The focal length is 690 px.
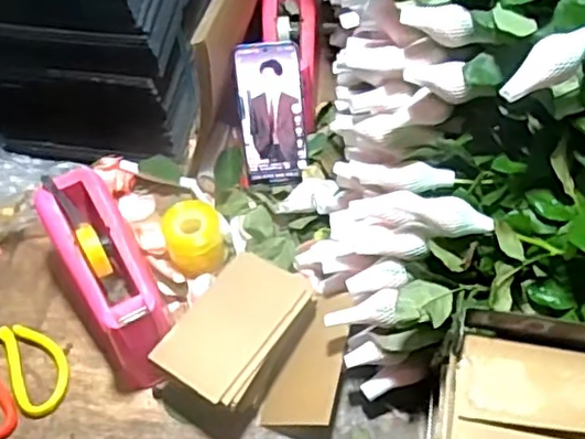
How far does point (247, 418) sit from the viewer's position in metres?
0.644

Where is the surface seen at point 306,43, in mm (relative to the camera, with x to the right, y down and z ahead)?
(18, -219, 855)

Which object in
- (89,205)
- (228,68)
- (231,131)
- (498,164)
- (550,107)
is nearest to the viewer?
(550,107)

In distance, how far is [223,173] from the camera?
809mm

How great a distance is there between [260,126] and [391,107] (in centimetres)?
21.4

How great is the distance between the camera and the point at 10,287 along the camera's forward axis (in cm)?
73.2

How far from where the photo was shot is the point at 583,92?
1.781 feet

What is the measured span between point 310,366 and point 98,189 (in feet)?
0.889

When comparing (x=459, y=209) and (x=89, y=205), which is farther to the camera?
(x=89, y=205)

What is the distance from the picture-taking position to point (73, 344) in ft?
2.282

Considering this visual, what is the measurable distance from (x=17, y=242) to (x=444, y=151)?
18.68 inches

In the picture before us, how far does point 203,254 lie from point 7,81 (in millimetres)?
295

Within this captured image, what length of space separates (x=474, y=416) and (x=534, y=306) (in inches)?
5.54

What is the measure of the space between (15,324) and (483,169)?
1.583ft

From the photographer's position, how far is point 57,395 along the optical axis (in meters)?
0.664

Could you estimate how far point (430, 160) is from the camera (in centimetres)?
63.5

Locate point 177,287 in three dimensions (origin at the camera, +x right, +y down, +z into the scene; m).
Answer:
(-0.120, 0.071, 0.723)

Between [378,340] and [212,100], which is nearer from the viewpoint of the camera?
[378,340]

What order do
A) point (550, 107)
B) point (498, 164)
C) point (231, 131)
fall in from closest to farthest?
point (550, 107) → point (498, 164) → point (231, 131)

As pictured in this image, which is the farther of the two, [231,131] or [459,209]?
[231,131]

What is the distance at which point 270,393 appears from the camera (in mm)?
657

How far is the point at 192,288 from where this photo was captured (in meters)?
0.727

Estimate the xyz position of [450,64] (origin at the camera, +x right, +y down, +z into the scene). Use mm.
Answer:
(132, -130, 569)
